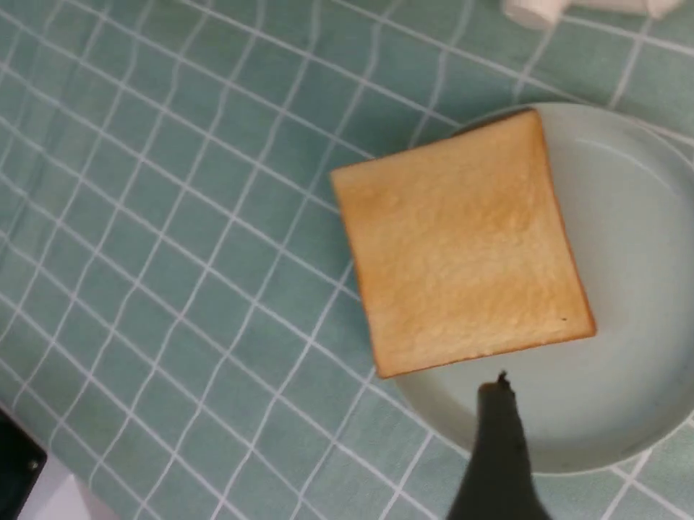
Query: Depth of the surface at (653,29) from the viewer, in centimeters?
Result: 32.9 cm.
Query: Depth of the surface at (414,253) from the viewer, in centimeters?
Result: 33.9 cm.
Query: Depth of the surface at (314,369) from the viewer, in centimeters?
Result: 41.2 cm.
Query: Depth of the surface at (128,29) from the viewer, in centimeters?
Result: 52.7 cm.
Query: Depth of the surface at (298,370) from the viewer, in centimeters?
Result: 41.7 cm.
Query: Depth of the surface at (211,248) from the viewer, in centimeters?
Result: 46.6 cm.
